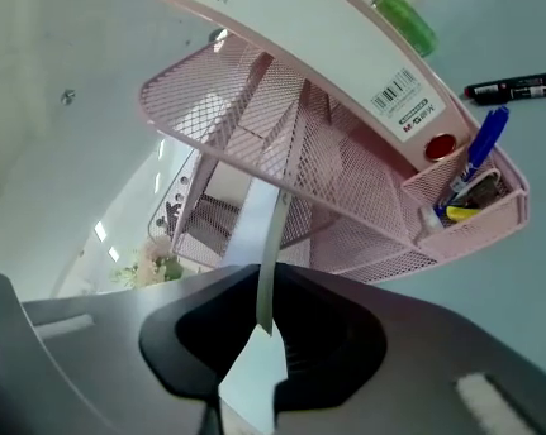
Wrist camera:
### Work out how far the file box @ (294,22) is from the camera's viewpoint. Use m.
roughly 0.067 m

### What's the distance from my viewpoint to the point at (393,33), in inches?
roughly 2.5 in

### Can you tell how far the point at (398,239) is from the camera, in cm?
roughly 12.5 cm

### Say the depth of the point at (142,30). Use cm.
roughly 175.4 cm

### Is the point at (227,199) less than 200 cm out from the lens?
yes

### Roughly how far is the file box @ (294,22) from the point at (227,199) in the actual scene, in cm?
roughly 100.6 cm

